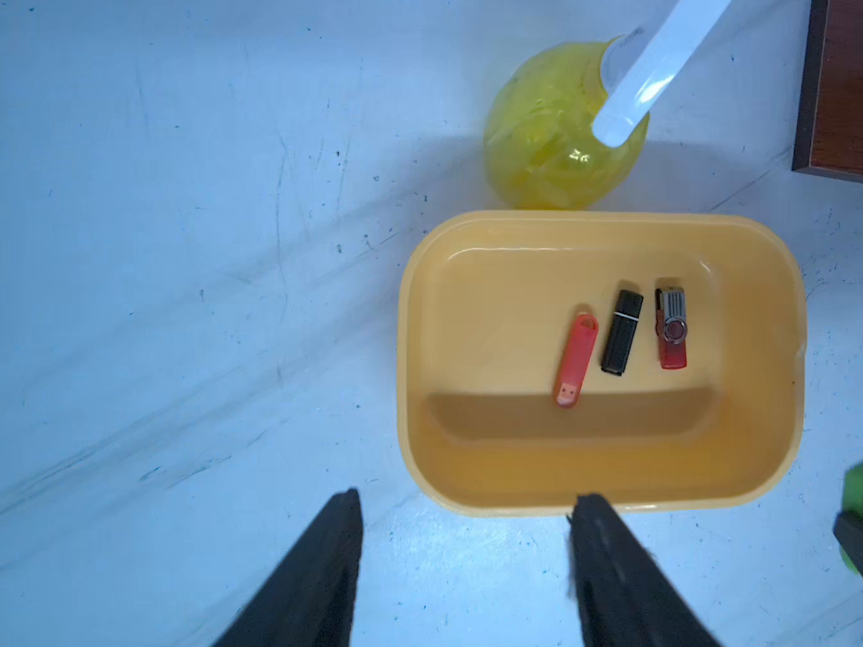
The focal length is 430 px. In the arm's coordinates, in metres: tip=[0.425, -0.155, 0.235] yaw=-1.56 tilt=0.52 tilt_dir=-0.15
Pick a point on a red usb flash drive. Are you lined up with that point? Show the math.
Red usb flash drive: pixel (575, 360)
Spot straight below the gripper: (448, 364)
Error right in the image ≈ 0.090 m
Error up in the image ≈ 0.002 m
Image right, in the arm's axes = (cos(yaw), sin(yaw)) = (cos(-1.56), sin(-1.56)) = (0.011, -1.000)
Image up, in the arm's axes = (-sin(yaw), cos(yaw)) = (1.000, 0.011)
Move = error right × image right + error up × image up = 0.090 × (0.011, -1.000) + 0.002 × (1.000, 0.011) = (0.003, -0.090) m
Goal = tip + move = (0.425, -0.155) + (0.003, -0.090) = (0.428, -0.245) m
Distance to move = √(0.003² + (-0.090)²) = 0.090 m
Lined up (within 0.02 m)? 0.090 ≥ 0.02, so no
